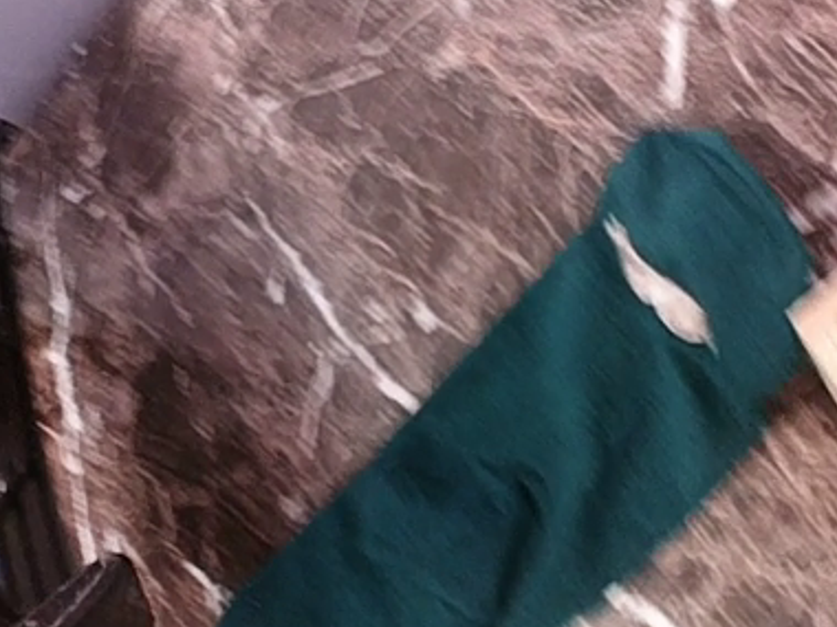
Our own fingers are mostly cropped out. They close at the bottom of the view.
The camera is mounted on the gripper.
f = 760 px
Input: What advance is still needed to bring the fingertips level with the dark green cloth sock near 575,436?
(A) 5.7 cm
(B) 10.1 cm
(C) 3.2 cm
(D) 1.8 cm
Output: (B) 10.1 cm
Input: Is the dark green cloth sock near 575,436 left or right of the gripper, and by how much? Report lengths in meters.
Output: 0.018 m right
